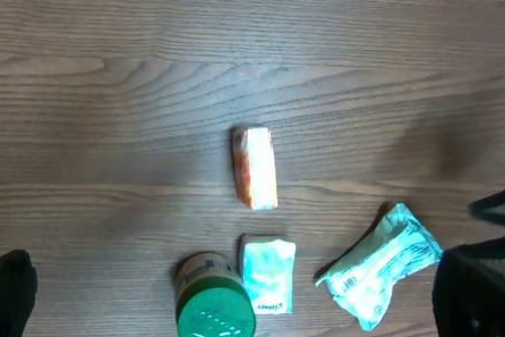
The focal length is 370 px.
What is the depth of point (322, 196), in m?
0.39
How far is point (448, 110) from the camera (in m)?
0.41
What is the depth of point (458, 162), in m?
0.41
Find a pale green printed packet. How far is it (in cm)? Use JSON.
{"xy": [397, 250], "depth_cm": 37.4}
